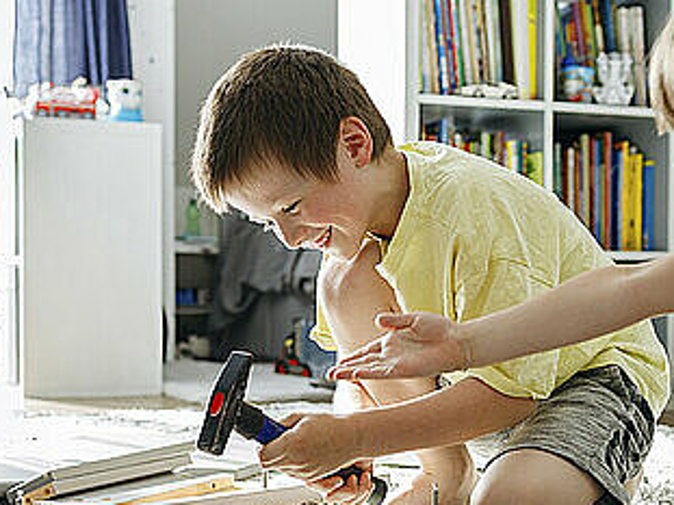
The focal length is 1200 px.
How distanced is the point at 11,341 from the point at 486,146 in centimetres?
141

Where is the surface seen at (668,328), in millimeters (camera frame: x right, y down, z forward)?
(732, 168, 2662)

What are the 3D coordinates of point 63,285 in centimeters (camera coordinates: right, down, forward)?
(-67, 8, 293)

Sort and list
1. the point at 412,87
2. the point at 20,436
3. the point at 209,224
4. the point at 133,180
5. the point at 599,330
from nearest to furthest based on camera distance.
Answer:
the point at 599,330 → the point at 20,436 → the point at 412,87 → the point at 133,180 → the point at 209,224

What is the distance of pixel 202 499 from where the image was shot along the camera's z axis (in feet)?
4.04

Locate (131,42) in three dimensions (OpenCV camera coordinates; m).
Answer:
(-0.68, -0.69, 3.97)

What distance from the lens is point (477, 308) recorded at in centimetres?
110

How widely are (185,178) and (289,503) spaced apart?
120 inches

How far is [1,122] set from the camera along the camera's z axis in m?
3.52

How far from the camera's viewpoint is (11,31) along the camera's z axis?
143 inches

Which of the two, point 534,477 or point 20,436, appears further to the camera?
point 20,436

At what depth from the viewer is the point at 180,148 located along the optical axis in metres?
4.31

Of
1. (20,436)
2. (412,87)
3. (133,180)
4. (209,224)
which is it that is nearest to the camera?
(20,436)

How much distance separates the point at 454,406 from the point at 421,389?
0.63 ft

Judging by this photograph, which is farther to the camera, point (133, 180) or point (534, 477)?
point (133, 180)

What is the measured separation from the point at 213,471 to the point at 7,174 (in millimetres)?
1893

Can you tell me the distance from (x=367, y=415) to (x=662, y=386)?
0.39m

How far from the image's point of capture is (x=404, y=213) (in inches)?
45.4

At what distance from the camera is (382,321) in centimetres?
93

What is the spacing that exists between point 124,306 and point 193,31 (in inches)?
67.6

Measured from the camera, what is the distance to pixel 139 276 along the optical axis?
3022mm

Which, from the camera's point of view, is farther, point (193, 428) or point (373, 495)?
point (193, 428)

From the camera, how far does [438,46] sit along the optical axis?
2596 millimetres
